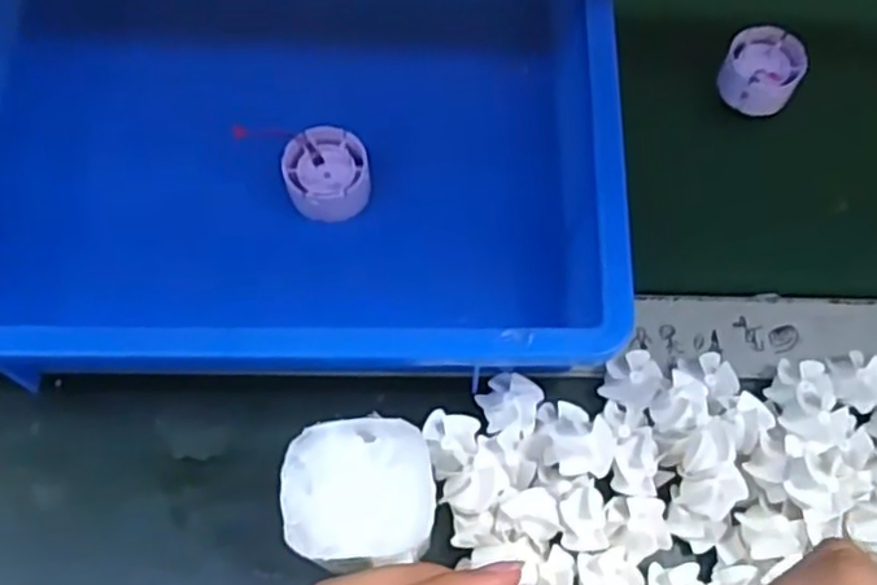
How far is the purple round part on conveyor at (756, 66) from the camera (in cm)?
49.7
